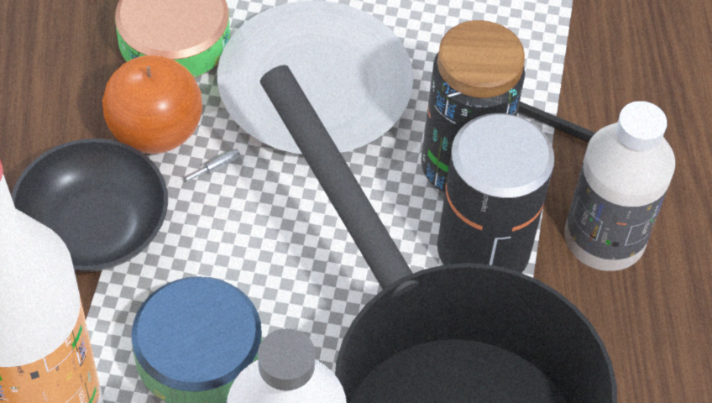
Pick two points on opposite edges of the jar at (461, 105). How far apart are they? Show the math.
Real size ≈ 6.0 cm
Edges: (428, 101), (516, 112)
Apparent size = √((516 - 428)² + (112 - 101)²) = 89 px
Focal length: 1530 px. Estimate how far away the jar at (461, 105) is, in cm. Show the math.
Depth = focal length · real size / apparent size = 1530 · 6.0 / 89 = 103.1 cm
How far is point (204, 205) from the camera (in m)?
1.090
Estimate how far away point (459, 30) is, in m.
1.015
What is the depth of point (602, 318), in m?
1.052
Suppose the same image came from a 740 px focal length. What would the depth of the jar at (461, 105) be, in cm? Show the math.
Depth = focal length · real size / apparent size = 740 · 6.0 / 89 = 49.9 cm
